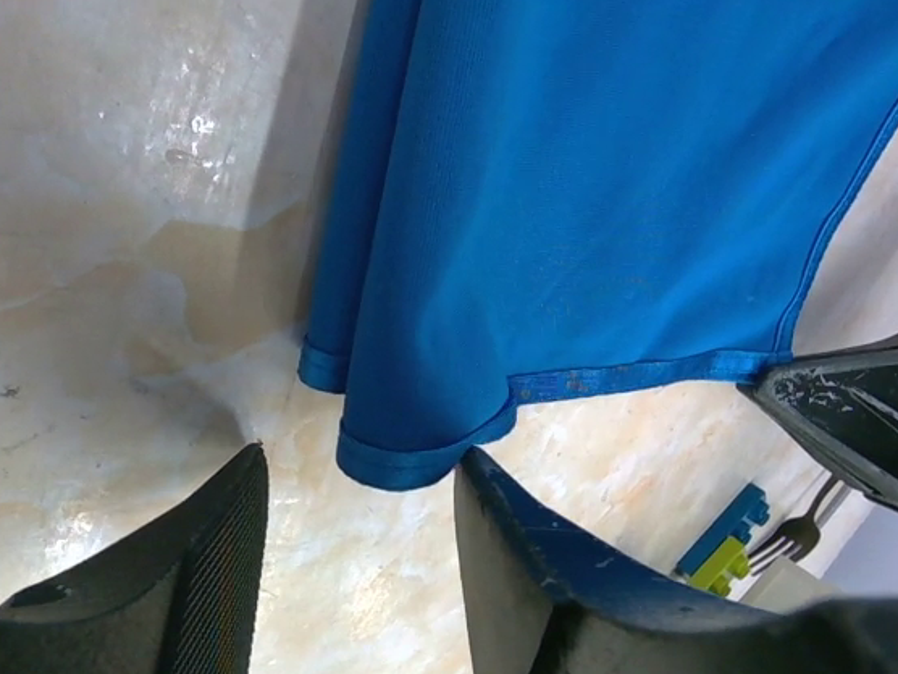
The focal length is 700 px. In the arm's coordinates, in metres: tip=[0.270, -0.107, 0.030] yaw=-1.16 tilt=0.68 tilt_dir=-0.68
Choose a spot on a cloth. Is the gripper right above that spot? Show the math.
Cloth: at (614, 139)
Going straight down, the gripper lands at: (362, 464)
Error right in the image: about 0.085 m
Error up in the image: about 0.053 m
Image right, in the arm's axes = (cos(yaw), sin(yaw)) = (cos(-1.16), sin(-1.16)) = (0.399, -0.917)
Image up, in the arm's axes = (-sin(yaw), cos(yaw)) = (0.917, 0.399)
Move = error right * image right + error up * image up = 0.085 * (0.399, -0.917) + 0.053 * (0.917, 0.399) = (0.083, -0.057) m
Target = tip + move = (0.270, -0.107) + (0.083, -0.057) = (0.353, -0.164) m
Distance to move = sqrt(0.083^2 + (-0.057)^2) = 0.101 m
Lined up (within 0.02 m)? 0.101 >= 0.02, so no
